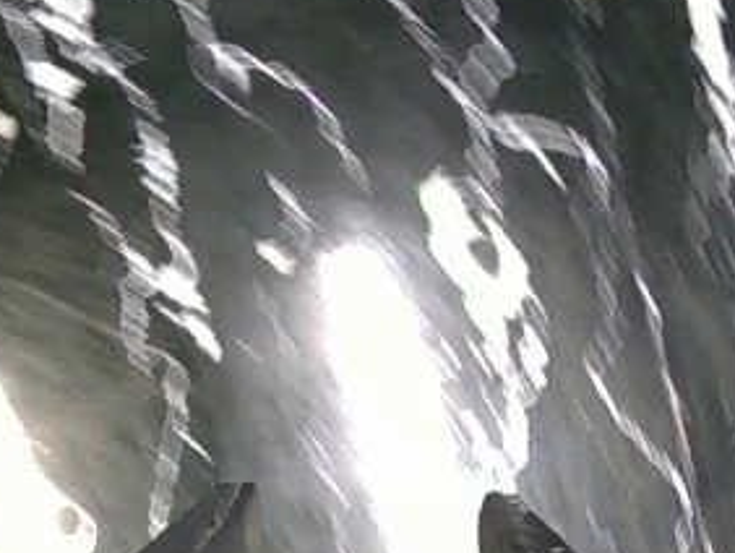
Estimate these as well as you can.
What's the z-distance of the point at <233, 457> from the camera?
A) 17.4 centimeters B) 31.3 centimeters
B)
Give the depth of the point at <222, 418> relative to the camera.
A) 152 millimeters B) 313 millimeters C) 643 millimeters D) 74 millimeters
B)
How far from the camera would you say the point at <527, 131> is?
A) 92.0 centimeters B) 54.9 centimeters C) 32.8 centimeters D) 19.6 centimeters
C)
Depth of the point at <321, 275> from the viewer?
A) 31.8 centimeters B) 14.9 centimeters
A)
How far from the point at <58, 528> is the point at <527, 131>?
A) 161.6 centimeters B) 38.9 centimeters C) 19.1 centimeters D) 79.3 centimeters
C)
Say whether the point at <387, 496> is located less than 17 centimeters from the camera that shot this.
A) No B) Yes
A)
